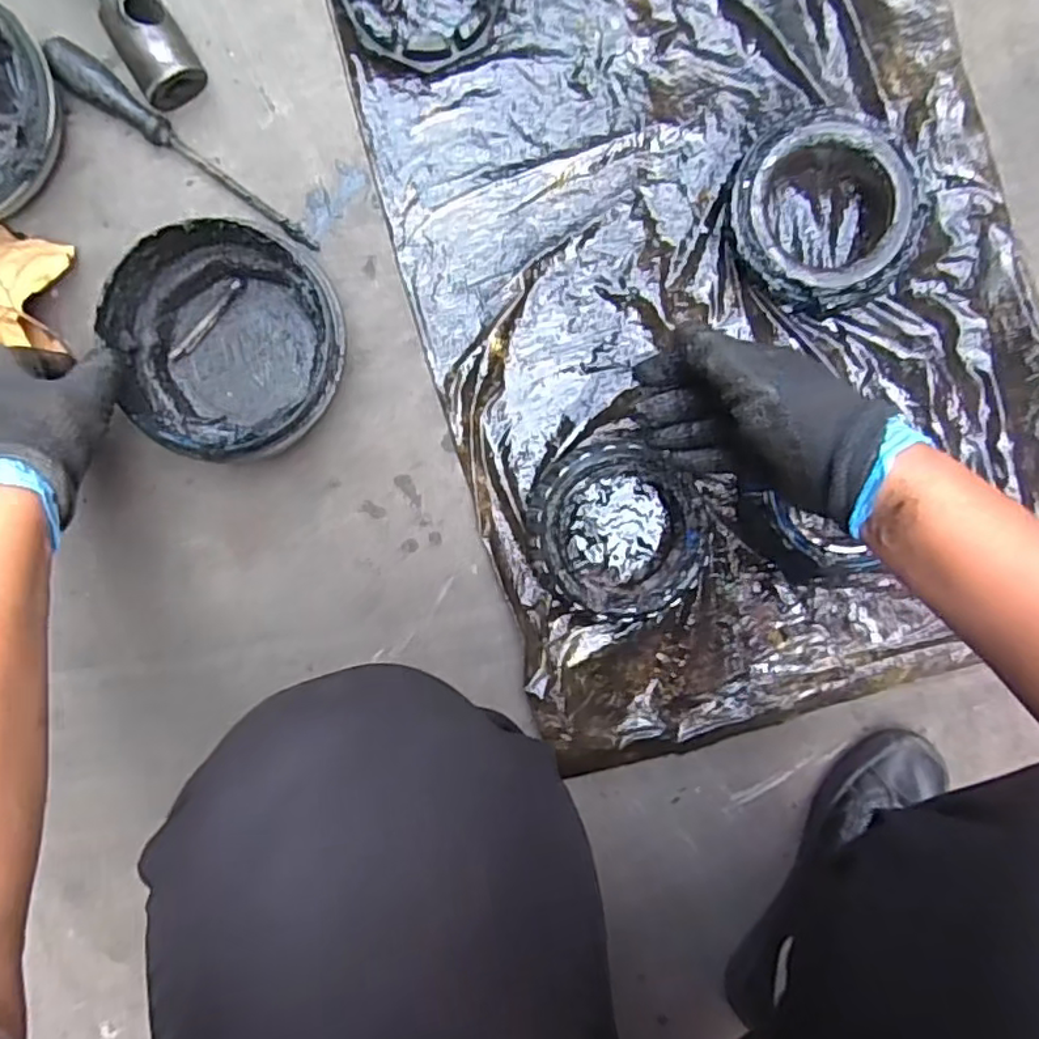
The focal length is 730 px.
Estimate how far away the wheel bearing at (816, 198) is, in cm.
54.5
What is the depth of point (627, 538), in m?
0.530
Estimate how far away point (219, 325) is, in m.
0.488
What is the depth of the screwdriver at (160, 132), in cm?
54.0
